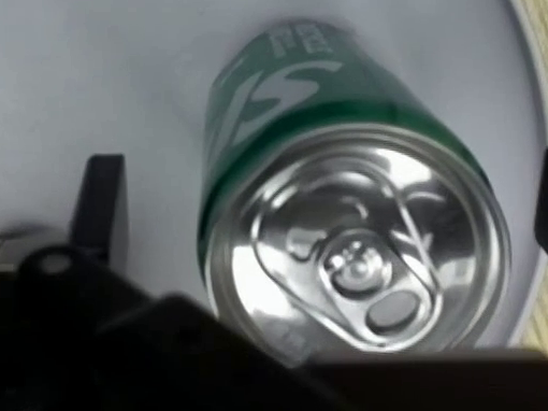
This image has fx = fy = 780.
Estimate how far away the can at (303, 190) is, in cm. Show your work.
Physical size ~ 4.9 cm
Opposite edges: (203, 201), (483, 173)
Size in pixels = sqrt((483 - 203)**2 + (201 - 173)**2) = 281 px
Depth = focal length * physical size / size in pixels = 780 * 4.9 / 281 = 13.6 cm
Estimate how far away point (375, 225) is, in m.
0.14
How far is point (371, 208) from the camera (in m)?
0.14
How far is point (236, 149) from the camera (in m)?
0.15
